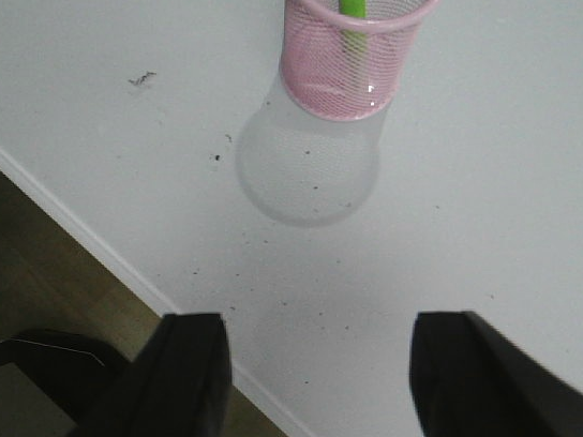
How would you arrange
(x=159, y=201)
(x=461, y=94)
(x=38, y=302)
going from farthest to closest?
1. (x=38, y=302)
2. (x=461, y=94)
3. (x=159, y=201)

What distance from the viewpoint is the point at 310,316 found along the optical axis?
307 millimetres

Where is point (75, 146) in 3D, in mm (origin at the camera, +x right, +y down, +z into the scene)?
(-134, -45, 333)

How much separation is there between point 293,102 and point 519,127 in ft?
0.505

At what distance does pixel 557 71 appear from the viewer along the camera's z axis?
37.1cm

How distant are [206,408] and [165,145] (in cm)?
26.7

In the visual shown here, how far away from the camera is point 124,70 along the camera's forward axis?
35.3 centimetres

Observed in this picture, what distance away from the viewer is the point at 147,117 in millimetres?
343

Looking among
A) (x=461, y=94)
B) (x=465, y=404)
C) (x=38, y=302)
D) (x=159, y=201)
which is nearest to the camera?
(x=465, y=404)

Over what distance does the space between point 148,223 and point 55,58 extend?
133mm

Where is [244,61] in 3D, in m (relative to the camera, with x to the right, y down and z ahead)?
(-0.032, -0.107, 0.361)

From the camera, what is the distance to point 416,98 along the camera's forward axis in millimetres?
358

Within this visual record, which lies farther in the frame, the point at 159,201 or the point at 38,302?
the point at 38,302

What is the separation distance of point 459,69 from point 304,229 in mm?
162

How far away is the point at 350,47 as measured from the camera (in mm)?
275

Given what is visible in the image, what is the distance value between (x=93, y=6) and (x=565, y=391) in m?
0.379

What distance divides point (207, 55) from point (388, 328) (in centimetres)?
21.6

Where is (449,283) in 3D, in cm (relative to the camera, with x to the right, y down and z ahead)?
(9.5, 3.9, 31.7)

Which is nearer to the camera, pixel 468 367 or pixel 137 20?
pixel 468 367

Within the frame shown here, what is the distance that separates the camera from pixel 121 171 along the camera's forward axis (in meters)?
0.329

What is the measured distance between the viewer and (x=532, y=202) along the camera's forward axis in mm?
337

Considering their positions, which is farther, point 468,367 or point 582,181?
point 582,181

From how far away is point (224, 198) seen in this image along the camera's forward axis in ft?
1.074
